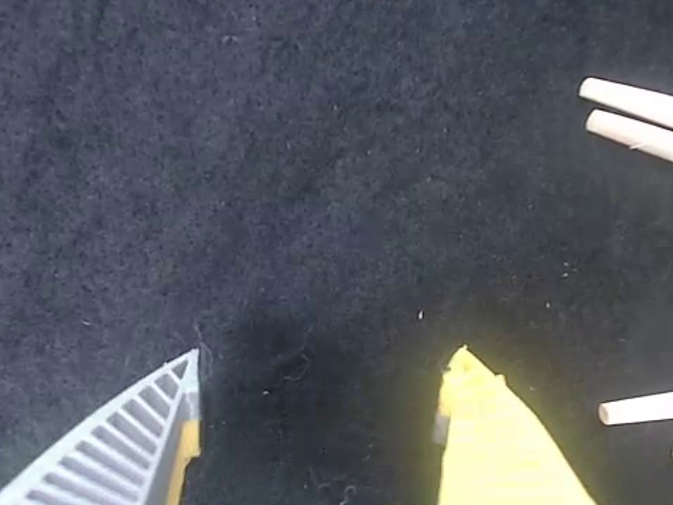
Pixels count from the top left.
1. What depth does the camera see the loose chopsticks seen at [668, 120] at, in millimetres?
138
2. distance camera the point at [255, 112]
Give it in millimetres.
128
3. When you look at this picture and think about how far things are from the camera, which would you say is nearer, the point at [646, 437] or the point at [99, 433]?
point at [99, 433]
